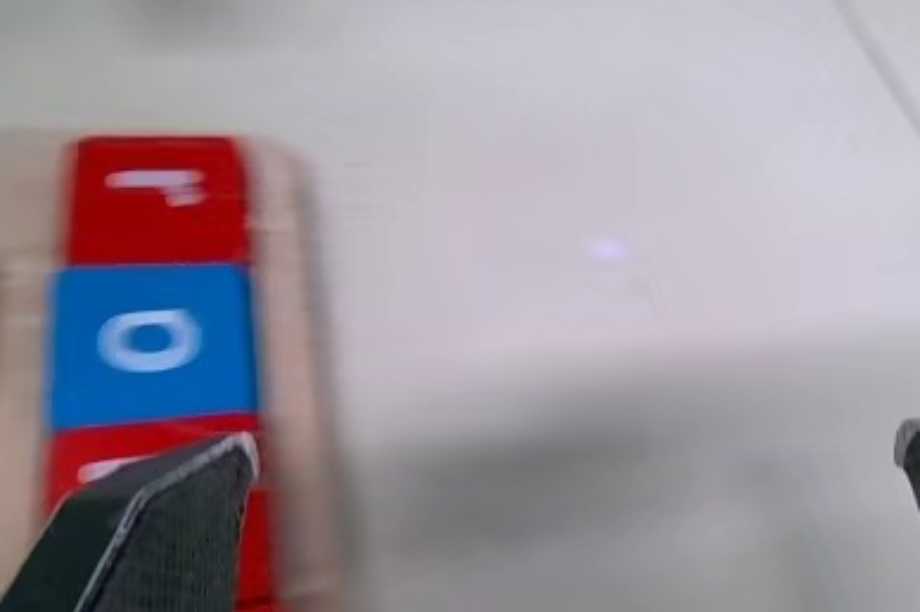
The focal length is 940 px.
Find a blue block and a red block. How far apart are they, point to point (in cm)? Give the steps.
Blue block: pixel (150, 342), depth ≈ 15.2 cm
Red block: pixel (150, 198), depth ≈ 16.9 cm
Difference in the image plane ≈ 2.8 cm
Depth difference = 16.9 − 15.2 = 1.7 cm
Straight-line distance = √(difference in the image plane² + depth difference²) = √(2.8² + 1.7²) = 3.3 cm
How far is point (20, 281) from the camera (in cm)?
16.1
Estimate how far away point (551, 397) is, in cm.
17.3
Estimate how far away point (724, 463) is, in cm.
16.9
